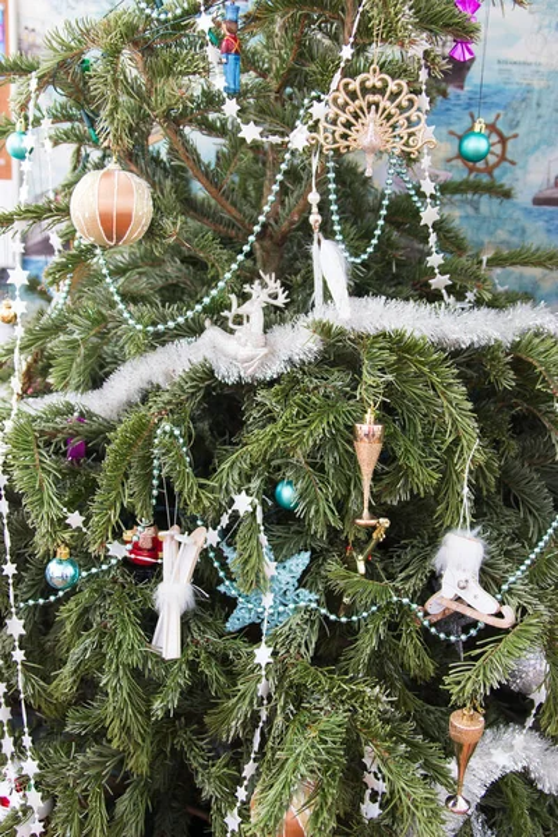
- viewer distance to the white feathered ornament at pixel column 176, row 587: 102.3 cm.
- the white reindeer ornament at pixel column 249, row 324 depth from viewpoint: 101.7 cm.
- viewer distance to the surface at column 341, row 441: 98.9 cm.
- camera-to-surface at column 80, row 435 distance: 108.5 cm.
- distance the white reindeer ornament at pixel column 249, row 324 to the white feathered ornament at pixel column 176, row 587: 26.6 cm.
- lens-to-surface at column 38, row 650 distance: 114.5 cm.
